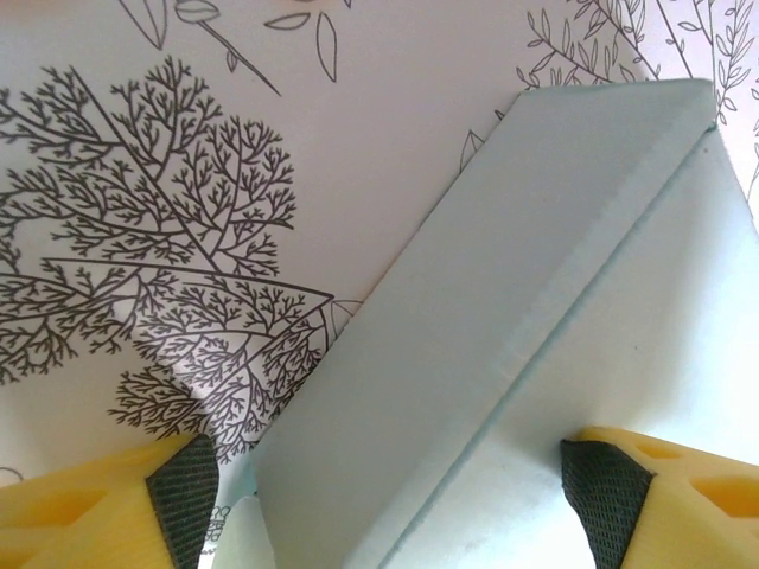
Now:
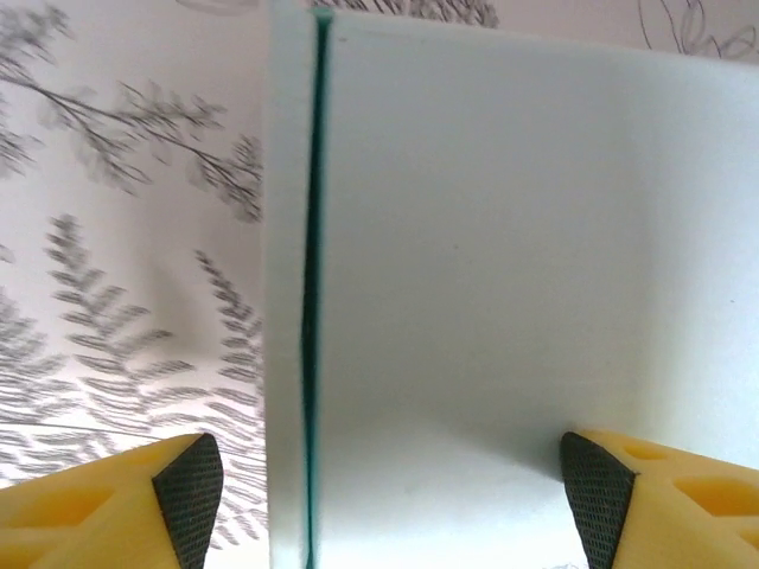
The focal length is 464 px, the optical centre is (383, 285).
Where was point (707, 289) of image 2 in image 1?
[471, 537]
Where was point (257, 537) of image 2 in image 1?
out of view
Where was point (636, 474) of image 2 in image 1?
on the gripper
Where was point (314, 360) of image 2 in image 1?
moved
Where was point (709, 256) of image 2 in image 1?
[478, 507]
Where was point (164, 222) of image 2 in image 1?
out of view
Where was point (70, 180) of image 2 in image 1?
out of view
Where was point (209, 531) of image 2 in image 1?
on the gripper
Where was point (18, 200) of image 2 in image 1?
out of view
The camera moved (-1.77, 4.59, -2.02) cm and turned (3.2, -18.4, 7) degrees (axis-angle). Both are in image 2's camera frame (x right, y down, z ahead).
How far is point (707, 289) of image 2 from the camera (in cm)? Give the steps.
Same point in image 1: (471, 537)
Lens distortion: small
With the camera's turn undone = (471, 537) rotated by (-3.2, 18.4, -7) degrees = (688, 585)
Shift in y = 585 - 289 = 296 px
Pixels from centre = 585 - 285 = 300 px
Depth = (focal length * move down - pixels from centre * move ahead) / shift = (464 * 4.59 - 300 * (-2.02)) / 296 = (2129.76 - (-606)) / 296 = 2735.76 / 296 = 9.2 cm
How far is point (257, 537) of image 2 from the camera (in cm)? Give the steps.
Same point in image 1: out of view, so can't triangulate
Depth ~ 13.2 cm
